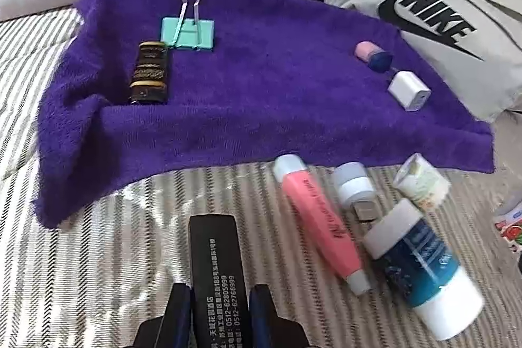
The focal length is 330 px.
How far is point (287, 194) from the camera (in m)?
0.177
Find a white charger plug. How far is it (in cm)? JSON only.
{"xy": [409, 90], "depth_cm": 24.3}
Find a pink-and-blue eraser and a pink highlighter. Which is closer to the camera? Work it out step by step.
Pink-and-blue eraser: pixel (372, 54), depth ≈ 27.5 cm
Pink highlighter: pixel (322, 222), depth ≈ 16.1 cm
Depths: 16.1 < 27.5
Closer to the camera: pink highlighter
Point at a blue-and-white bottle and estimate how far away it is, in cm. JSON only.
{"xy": [425, 267], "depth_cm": 13.5}
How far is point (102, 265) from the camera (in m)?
0.140
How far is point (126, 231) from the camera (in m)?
0.152
